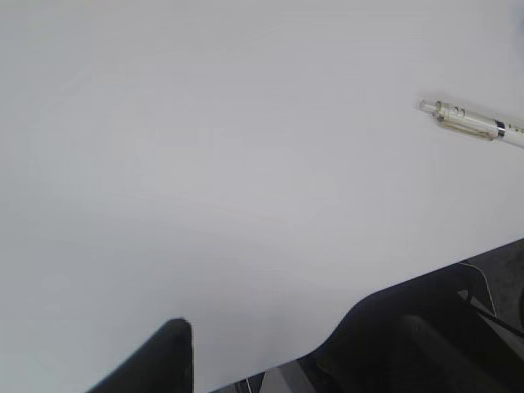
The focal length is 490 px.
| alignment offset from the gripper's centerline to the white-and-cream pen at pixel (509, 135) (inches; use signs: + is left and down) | -6.1, -0.2 |
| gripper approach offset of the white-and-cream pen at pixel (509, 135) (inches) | 9.9 |
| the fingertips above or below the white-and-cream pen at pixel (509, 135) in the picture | below |
